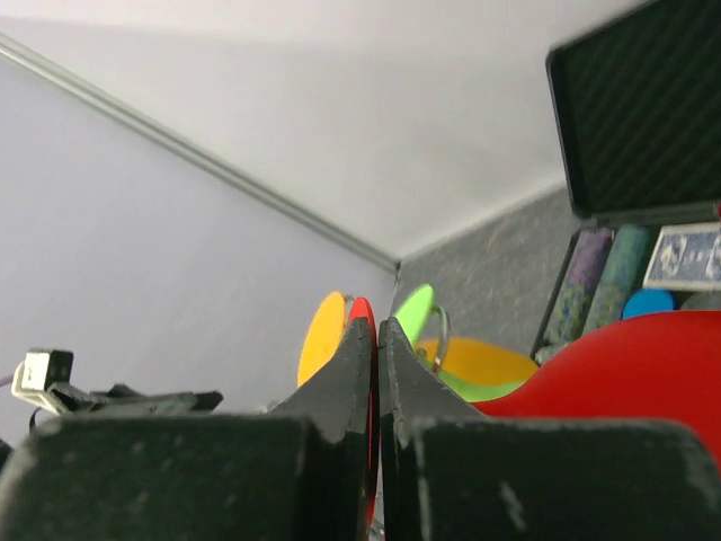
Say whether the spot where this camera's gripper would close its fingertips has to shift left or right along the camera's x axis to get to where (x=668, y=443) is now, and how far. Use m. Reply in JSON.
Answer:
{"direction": "right", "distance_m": 0.016}

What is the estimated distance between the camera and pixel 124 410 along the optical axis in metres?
0.438

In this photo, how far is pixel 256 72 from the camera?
29.87 inches

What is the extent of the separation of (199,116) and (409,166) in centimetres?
39.0

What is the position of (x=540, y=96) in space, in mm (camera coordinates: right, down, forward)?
(242, -234, 642)

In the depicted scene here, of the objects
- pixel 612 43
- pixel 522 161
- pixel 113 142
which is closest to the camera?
pixel 612 43

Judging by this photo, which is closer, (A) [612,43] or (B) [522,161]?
(A) [612,43]

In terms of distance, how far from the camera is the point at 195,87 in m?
0.828

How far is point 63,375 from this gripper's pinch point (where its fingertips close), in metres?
0.466

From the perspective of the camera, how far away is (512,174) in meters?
0.785

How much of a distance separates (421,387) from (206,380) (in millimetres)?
861

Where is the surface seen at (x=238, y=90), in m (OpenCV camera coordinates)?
(-0.199, -0.294, 0.805)

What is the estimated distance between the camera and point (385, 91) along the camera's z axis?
71.7 cm

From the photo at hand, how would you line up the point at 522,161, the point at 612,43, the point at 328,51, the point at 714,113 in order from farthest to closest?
the point at 522,161 > the point at 328,51 > the point at 612,43 > the point at 714,113

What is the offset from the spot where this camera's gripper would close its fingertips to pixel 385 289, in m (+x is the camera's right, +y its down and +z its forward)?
(0.055, 0.026, 0.981)

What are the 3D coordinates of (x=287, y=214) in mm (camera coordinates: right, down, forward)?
(-152, -118, 1042)

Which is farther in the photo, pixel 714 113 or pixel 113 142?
pixel 113 142

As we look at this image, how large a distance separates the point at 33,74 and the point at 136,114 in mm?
170

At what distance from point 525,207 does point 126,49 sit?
695 millimetres

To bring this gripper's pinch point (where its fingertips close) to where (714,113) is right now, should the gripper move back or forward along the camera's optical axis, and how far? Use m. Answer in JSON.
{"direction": "forward", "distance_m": 0.288}

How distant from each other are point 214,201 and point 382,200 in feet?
1.091

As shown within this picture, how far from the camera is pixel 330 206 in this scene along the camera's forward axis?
102.4 centimetres

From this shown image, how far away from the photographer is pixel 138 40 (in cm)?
77.3

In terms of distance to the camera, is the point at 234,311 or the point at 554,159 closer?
the point at 554,159

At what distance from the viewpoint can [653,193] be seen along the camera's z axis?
0.505 meters

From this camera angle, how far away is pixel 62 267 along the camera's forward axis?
81.7cm

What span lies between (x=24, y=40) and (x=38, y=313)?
0.469 m
